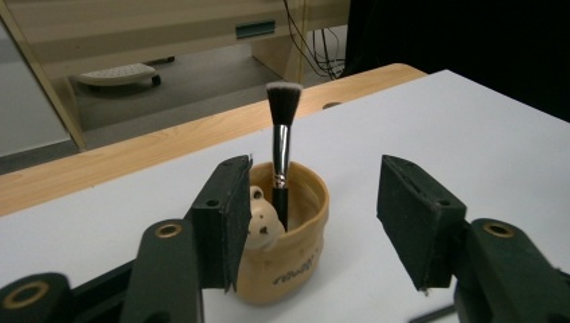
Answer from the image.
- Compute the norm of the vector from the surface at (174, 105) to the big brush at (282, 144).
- 59.5 inches.
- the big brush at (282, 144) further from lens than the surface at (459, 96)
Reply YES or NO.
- NO.
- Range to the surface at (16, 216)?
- 10.7 inches.
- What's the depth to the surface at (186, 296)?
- 1.9 inches.
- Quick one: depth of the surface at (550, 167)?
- 13.5 inches.
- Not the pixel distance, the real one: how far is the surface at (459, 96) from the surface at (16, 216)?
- 23.3 inches.
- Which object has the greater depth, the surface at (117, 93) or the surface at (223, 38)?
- The surface at (117, 93).
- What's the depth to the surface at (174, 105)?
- 61.8 inches.
